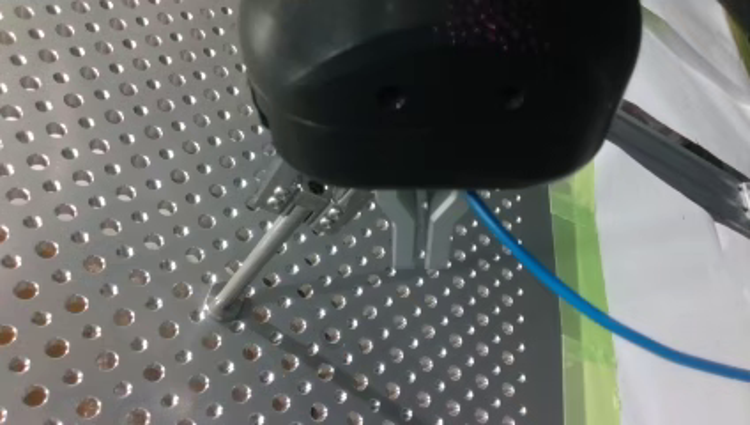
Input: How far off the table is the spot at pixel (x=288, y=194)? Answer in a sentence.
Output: Its height is 118 mm.
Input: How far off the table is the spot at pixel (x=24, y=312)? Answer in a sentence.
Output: It's 0 mm up.
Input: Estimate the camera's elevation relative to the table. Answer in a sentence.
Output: It's 261 mm up.
